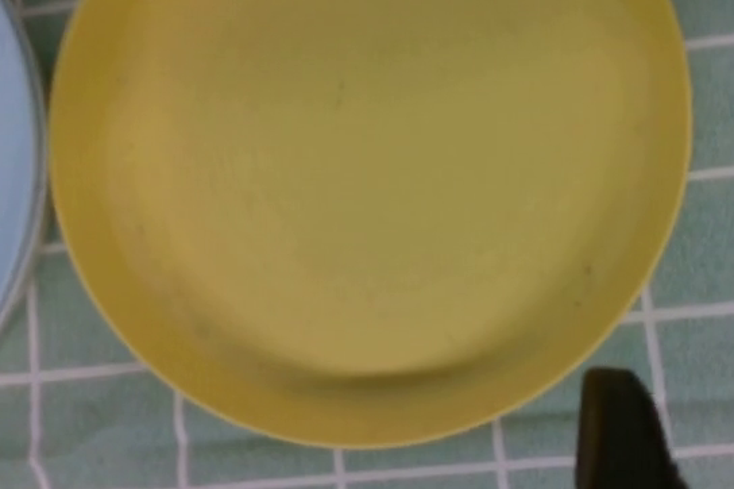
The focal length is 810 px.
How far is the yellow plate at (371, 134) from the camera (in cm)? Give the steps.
Actual size ≈ 20.5 cm
Edges: (50, 156), (690, 156)
Size in the image = 690 - 50 = 640 px
Distance from the camera = focal length · actual size / size in the image = 810 · 20.5 / 640 = 25.9 cm
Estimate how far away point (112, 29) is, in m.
0.276
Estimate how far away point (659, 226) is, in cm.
24.4
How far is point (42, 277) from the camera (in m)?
0.283
